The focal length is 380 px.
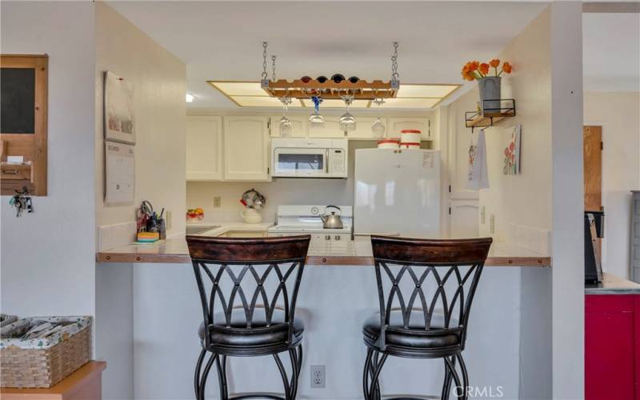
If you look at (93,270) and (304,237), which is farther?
(93,270)

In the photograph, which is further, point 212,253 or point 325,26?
point 325,26

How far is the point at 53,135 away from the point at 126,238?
0.55 meters

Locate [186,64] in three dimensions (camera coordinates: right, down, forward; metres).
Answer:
(-0.87, -0.88, 2.47)

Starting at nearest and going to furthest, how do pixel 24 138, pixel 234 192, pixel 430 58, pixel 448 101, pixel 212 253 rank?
pixel 212 253 < pixel 24 138 < pixel 430 58 < pixel 448 101 < pixel 234 192

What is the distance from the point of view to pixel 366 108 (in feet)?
11.9

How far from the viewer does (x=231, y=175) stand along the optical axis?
3.78 metres

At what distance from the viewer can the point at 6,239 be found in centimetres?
165

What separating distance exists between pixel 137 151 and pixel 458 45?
1.81 m

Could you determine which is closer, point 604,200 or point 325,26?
point 325,26

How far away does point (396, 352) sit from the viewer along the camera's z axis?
1.40 m

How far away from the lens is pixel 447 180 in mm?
3686

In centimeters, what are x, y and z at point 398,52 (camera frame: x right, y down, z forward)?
(46, -86, 222)

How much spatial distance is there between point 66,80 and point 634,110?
4327 millimetres

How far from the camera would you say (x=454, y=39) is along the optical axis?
2.03 m

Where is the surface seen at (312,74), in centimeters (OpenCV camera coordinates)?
(-5, -88, 266)

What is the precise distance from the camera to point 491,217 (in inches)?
91.6

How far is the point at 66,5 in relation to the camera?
1619 millimetres

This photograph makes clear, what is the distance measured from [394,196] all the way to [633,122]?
89.8 inches

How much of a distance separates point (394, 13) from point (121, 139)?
139 centimetres

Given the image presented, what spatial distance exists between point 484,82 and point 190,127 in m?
2.79

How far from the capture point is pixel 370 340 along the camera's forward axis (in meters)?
1.50

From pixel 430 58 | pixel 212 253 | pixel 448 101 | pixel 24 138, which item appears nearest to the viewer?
pixel 212 253
